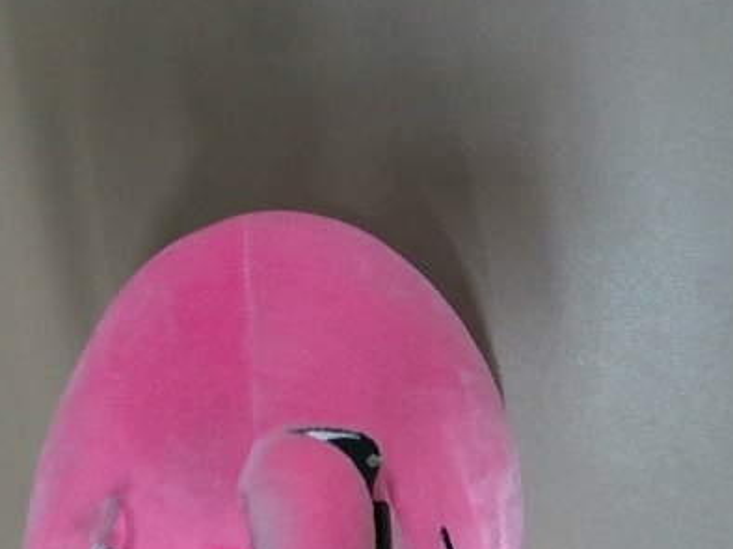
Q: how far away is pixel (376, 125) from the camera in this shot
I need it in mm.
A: 282
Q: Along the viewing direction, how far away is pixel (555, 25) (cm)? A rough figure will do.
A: 26
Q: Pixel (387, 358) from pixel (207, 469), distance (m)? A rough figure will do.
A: 0.06
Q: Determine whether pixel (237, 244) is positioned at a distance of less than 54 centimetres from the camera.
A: Yep.
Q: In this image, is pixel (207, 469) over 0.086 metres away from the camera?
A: Yep.
